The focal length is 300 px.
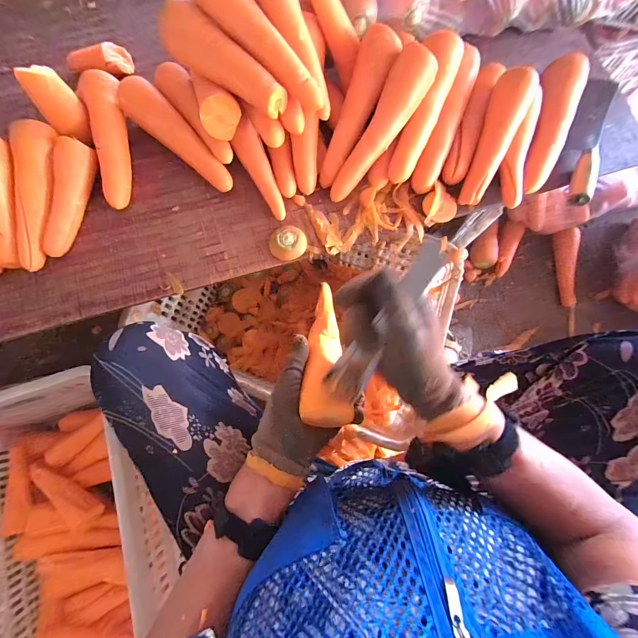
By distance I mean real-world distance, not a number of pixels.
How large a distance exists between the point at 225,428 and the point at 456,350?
559 millimetres

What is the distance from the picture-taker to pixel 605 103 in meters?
0.508

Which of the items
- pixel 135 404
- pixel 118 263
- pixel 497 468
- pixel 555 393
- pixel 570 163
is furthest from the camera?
pixel 570 163

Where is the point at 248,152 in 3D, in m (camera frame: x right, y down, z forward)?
(-0.105, -0.247, 0.450)

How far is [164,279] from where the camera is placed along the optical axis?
1.431 ft

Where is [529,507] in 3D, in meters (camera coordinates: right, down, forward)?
(0.197, 0.175, 0.282)

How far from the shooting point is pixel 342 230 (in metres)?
0.464

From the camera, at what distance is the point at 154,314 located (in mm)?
556

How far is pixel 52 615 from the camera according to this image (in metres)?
0.562

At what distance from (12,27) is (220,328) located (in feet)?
2.169

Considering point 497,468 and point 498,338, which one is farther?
point 498,338

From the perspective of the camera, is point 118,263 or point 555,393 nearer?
point 555,393

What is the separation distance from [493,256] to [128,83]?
0.825 m

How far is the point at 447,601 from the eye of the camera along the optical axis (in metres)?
0.212

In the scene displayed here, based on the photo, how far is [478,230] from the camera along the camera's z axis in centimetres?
61.2

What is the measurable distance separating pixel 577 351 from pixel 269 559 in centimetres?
45.0

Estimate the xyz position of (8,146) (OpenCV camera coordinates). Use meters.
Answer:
(-0.433, -0.240, 0.422)

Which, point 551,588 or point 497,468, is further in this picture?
point 497,468

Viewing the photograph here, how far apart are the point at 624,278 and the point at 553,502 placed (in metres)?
0.769

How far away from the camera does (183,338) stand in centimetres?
38.9

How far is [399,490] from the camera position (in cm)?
28.9

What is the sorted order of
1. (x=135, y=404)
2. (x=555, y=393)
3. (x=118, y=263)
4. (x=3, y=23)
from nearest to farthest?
(x=135, y=404) < (x=555, y=393) < (x=118, y=263) < (x=3, y=23)

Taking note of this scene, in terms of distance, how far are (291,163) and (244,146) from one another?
0.239 ft
